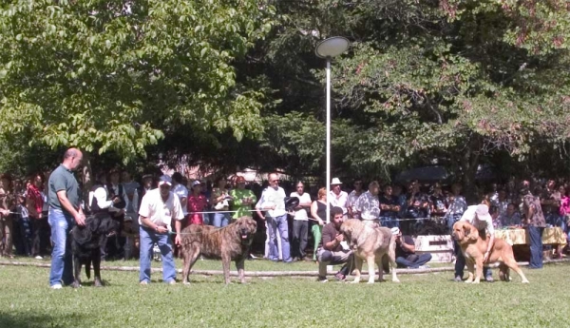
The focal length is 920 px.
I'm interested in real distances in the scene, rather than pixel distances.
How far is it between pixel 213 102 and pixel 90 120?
2.62 m

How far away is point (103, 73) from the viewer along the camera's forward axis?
714 inches

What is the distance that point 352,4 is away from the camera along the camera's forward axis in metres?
22.0

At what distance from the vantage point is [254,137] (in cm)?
2000

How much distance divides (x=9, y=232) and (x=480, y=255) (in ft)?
35.6

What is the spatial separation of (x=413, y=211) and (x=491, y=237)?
6036mm

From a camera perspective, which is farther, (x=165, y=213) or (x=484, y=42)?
(x=484, y=42)

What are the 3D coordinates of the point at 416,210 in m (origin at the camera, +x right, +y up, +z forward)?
(3.10, -1.10, 21.67)

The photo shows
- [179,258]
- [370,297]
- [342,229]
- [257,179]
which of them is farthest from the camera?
[257,179]

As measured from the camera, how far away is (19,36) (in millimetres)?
17156

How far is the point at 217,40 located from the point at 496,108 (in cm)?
655

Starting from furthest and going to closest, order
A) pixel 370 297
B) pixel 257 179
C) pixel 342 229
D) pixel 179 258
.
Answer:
pixel 257 179, pixel 179 258, pixel 342 229, pixel 370 297

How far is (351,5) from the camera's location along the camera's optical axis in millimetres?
22094

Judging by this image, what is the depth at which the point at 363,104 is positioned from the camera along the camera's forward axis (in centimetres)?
2216

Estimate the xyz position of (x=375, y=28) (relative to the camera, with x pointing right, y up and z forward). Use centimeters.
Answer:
(221, 329, 2248)

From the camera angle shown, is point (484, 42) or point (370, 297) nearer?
point (370, 297)

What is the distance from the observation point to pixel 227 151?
23.5 meters

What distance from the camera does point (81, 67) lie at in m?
17.5

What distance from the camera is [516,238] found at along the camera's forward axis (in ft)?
68.2

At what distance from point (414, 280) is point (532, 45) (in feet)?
23.7

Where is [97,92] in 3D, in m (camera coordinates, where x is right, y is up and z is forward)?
(-3.75, 1.42, 18.39)

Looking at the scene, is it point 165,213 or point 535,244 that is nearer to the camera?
point 165,213

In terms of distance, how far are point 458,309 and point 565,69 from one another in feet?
41.7
